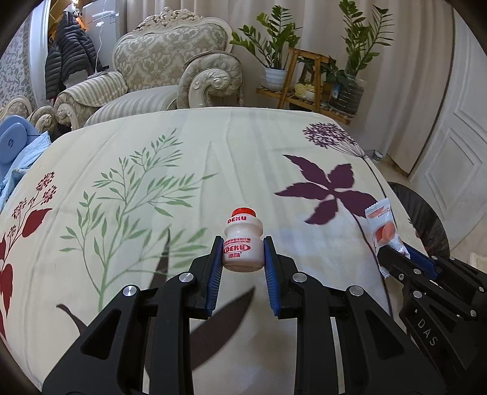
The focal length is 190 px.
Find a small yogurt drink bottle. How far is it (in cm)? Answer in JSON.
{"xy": [244, 246], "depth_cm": 10.3}
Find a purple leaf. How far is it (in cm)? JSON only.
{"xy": [301, 190], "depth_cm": 20.6}
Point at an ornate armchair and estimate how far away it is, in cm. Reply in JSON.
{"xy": [176, 60], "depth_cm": 110.1}
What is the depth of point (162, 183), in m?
0.204
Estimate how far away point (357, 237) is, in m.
0.161
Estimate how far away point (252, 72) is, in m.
1.268
